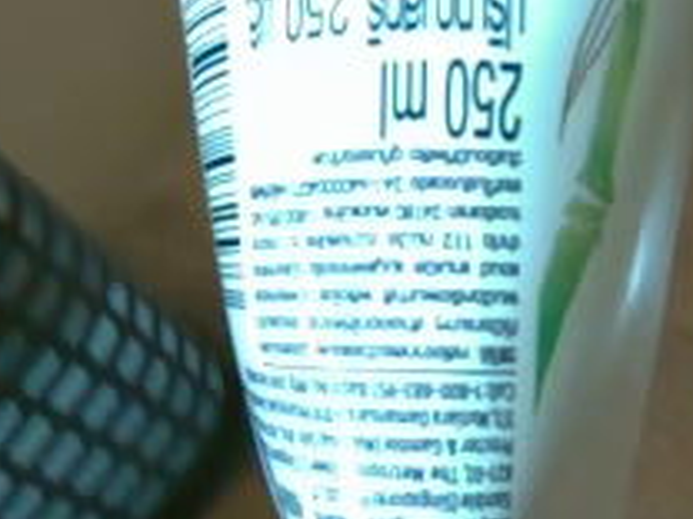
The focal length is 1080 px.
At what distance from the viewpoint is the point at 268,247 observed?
9.0 centimetres

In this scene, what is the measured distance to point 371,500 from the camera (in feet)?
0.275

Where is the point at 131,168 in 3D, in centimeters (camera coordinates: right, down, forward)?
(-19.5, -8.2, 102.1)

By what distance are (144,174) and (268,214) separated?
928mm

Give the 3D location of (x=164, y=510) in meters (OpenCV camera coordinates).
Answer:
(-0.110, 0.155, 0.661)

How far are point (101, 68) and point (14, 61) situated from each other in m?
0.079

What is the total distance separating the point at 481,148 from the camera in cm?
8.4

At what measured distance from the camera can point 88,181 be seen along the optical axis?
1040 millimetres

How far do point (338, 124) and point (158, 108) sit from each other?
3.227 ft

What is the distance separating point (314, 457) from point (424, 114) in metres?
0.029

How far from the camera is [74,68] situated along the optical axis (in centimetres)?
98.3

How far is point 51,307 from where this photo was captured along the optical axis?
0.566 meters

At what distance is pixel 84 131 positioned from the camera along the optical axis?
3.320 ft

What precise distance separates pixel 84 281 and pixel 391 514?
521 millimetres

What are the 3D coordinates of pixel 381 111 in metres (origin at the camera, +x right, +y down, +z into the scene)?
(0.003, -0.011, 0.085)

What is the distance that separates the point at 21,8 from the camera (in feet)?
3.066

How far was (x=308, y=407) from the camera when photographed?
0.285 feet
